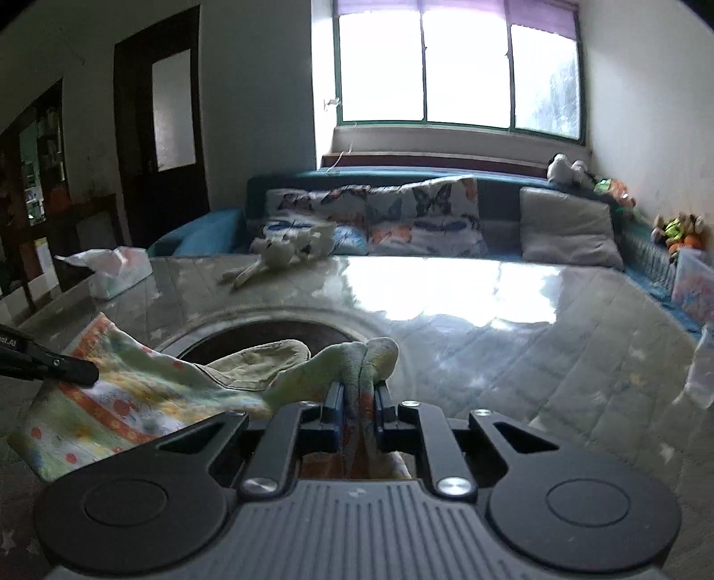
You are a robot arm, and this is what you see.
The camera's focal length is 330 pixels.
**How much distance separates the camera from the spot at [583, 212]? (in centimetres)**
The camera is 146.6 centimetres from the spot at [583, 212].

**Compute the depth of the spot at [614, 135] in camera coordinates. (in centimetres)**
Estimated at 160.0 centimetres.

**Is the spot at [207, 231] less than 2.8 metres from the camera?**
Yep.

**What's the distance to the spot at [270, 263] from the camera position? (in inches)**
I'd estimate 21.7 inches.

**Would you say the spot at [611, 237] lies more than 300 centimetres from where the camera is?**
Nope.

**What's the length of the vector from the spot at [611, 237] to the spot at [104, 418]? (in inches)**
Straight line: 82.5 inches.

